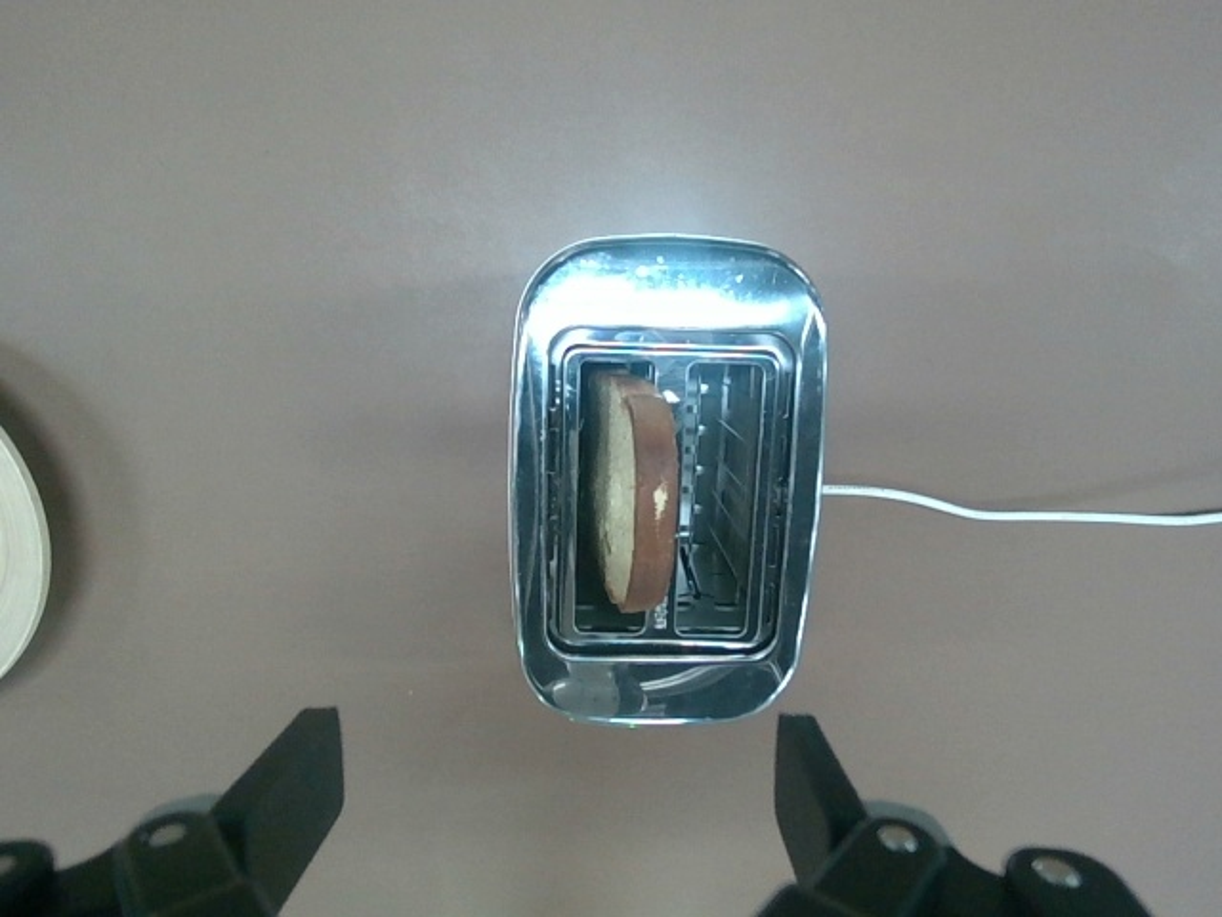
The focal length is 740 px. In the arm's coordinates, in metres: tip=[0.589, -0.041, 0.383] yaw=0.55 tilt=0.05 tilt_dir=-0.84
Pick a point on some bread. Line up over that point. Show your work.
Bread: at (634, 472)
Where the gripper would land: (586, 507)
Gap right in the image ~ 0.022 m
Gap up in the image ~ 0.030 m
Image right, in the arm's axes = (cos(yaw), sin(yaw)) = (cos(0.55), sin(0.55)) = (0.853, 0.523)
Image up, in the arm's axes = (-sin(yaw), cos(yaw)) = (-0.523, 0.853)
Move = gap right * image right + gap up * image up = 0.022 * (0.853, 0.523) + 0.030 * (-0.523, 0.853) = (0.003, 0.037) m
Goal = tip + move = (0.589, -0.041) + (0.003, 0.037) = (0.592, -0.004) m
Distance to move = sqrt(0.003**2 + 0.037**2) = 0.037 m
Lined up before moving (within 0.02 m)? 0.037 >= 0.02, so no
